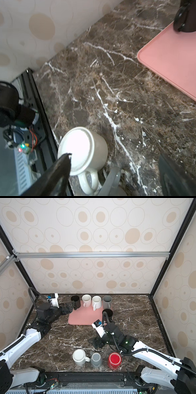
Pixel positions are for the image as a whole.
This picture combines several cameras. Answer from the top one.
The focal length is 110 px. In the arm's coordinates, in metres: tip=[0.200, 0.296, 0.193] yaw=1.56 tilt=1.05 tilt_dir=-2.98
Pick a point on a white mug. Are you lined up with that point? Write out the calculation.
White mug: pixel (82, 148)
Spot straight below the gripper: (137, 164)
Error right in the picture ≈ -0.092 m
Error up in the picture ≈ 0.026 m
Picture right, in the arm's axes = (cos(yaw), sin(yaw)) = (cos(1.56), sin(1.56)) = (0.011, 1.000)
Picture up, in the arm's axes = (-sin(yaw), cos(yaw)) = (-1.000, 0.011)
Move = error right × picture right + error up × picture up = -0.092 × (0.011, 1.000) + 0.026 × (-1.000, 0.011) = (-0.027, -0.092) m
New position = tip + move = (0.200, 0.296) + (-0.027, -0.092) = (0.173, 0.204) m
Distance to move = √((-0.027)² + (-0.092)²) = 0.096 m
Lined up (within 0.02 m)? 0.096 ≥ 0.02, so no
